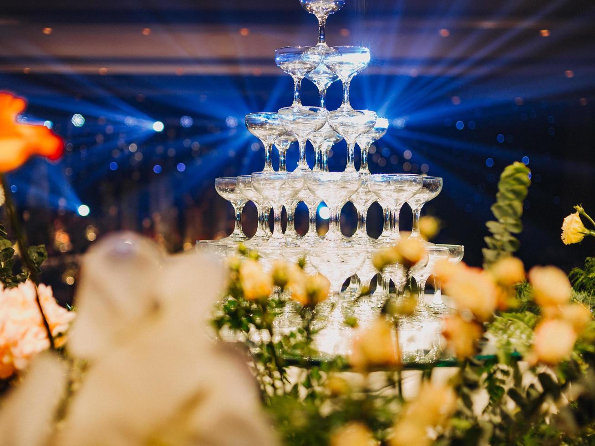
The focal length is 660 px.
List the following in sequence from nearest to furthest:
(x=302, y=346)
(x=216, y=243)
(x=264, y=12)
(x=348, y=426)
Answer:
(x=348, y=426) < (x=302, y=346) < (x=216, y=243) < (x=264, y=12)

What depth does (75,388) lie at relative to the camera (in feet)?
1.01

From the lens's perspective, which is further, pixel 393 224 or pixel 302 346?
pixel 393 224

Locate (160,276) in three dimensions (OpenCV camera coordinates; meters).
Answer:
(-0.05, 0.02, 0.22)

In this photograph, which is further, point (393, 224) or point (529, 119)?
point (529, 119)

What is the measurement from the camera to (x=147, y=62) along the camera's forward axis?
16.8 feet

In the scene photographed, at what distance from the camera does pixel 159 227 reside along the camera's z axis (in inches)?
214

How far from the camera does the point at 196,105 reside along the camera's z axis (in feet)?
18.9

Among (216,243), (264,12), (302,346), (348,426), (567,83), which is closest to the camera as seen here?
(348,426)

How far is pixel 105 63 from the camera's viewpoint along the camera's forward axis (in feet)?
16.8

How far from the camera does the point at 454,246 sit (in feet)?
4.20

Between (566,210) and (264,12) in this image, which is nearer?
(264,12)

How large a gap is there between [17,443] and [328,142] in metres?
1.32

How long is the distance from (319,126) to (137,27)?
3.64 meters

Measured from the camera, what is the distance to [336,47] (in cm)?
134

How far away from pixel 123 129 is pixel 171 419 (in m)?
5.85

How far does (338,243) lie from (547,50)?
412cm

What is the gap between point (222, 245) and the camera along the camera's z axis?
49.1 inches

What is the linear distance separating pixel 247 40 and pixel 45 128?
4724 mm

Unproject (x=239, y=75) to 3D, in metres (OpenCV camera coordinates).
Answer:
(-0.46, -1.18, 5.30)

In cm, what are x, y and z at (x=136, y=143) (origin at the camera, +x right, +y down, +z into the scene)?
(-140, -69, 575)

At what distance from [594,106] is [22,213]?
456 centimetres

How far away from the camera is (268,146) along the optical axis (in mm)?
1385
